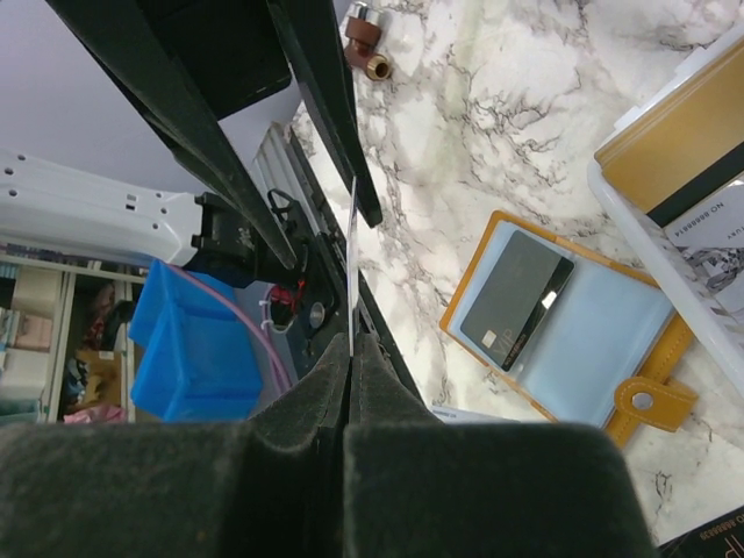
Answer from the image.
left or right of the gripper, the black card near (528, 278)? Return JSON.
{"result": "right"}
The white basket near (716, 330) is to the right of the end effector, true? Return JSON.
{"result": true}
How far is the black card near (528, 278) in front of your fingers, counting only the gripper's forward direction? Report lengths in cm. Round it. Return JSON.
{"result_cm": 12}
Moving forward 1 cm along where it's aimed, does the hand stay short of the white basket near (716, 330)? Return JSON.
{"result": true}
